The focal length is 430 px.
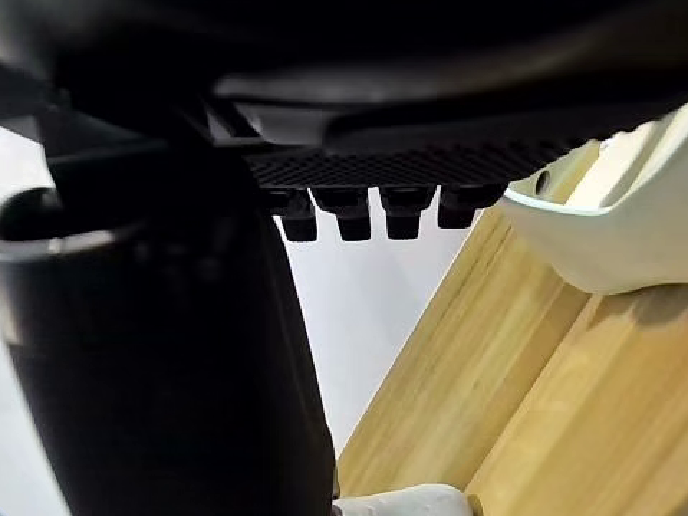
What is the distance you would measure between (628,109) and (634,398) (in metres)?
0.11

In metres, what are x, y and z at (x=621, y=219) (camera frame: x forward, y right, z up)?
(0.109, 0.071, 0.010)

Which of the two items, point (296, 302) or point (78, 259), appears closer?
point (78, 259)

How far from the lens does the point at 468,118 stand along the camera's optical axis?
5.8 cm

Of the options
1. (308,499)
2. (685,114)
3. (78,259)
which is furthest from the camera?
(685,114)

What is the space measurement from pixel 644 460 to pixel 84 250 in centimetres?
14.2

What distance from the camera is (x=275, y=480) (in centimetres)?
5.8

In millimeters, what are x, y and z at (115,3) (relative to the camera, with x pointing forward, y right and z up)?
(46, -23, 25)

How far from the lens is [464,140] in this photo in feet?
0.21

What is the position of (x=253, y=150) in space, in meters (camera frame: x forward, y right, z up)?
(0.063, -0.013, 0.015)

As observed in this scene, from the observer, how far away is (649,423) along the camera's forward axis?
0.391ft

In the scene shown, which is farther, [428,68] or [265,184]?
[265,184]

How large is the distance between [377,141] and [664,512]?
0.12 metres

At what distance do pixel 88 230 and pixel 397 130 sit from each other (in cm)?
4.0

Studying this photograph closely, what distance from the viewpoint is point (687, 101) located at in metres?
0.06

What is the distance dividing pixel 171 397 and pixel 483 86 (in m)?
0.05

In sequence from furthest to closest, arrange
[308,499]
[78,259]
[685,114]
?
[685,114], [308,499], [78,259]

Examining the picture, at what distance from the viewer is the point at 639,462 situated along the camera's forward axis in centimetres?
11.5

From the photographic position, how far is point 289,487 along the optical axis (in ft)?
0.20

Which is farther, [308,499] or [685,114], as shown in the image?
[685,114]

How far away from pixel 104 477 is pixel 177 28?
0.05 meters

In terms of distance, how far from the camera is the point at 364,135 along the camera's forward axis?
0.200 feet

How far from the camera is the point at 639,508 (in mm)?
107
